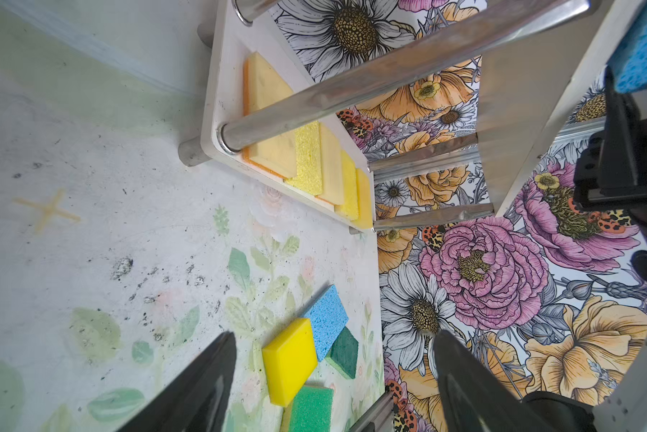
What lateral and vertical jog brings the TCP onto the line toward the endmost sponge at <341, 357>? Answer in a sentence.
Lining the jaws up with the endmost sponge at <341, 357> requires a translation of 0.3 in right and 14.5 in down.
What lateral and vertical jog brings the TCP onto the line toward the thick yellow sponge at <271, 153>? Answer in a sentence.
Lining the jaws up with the thick yellow sponge at <271, 153> requires a translation of 2.7 in left and 0.8 in up.
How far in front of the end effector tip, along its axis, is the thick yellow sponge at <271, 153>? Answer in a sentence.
In the gripper's forward direction, the gap from the tips to the thick yellow sponge at <271, 153> measures 7.6 in.
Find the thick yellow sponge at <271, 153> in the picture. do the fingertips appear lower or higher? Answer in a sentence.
The fingertips are lower in the picture.
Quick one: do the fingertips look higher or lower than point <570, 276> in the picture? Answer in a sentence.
The fingertips are lower in the picture.
